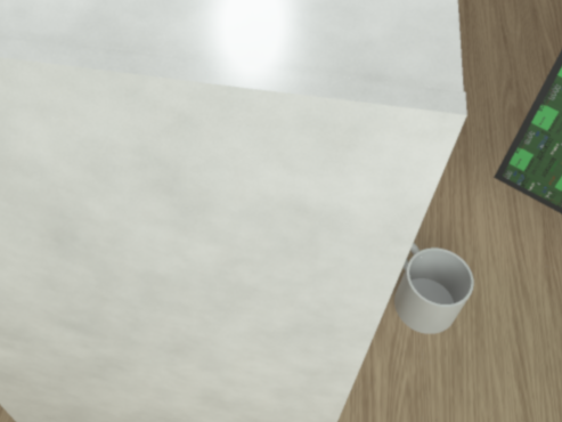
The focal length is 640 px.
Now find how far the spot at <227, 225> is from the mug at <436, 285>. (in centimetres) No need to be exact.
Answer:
The straight-line distance between the mug at <436, 285> and the spot at <227, 225> is 63 cm.
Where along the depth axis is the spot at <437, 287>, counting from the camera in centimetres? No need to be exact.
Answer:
The camera sees the spot at <437, 287> at a depth of 89 cm.
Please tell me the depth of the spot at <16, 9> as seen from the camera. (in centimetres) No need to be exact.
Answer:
The spot at <16, 9> lies at roughly 25 cm from the camera.
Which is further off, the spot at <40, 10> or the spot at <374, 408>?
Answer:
Between the spot at <374, 408> and the spot at <40, 10>, the one that lies farther from the camera is the spot at <374, 408>.
